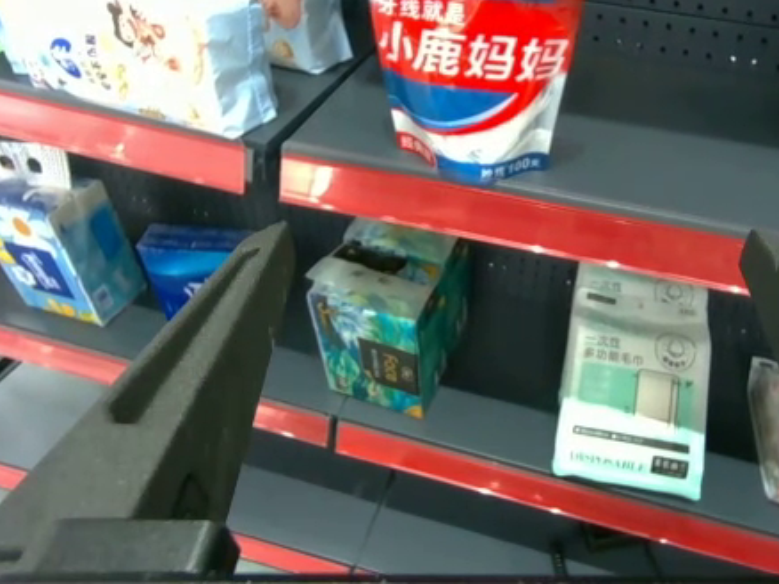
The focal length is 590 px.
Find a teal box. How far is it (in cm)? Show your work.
Position in the image: (48, 228)
Endpoints: (23, 180), (110, 318)
Span in pixels = √((110 − 23)² + (318 − 180)²) = 163 px
Physical span ≈ 19.8 cm
Distance from the camera = focal length × physical span / span in pixels = 590 × 19.8 / 163 = 71.7 cm
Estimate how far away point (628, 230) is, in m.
0.425
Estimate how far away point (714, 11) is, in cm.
58.3
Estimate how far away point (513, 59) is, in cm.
38.9
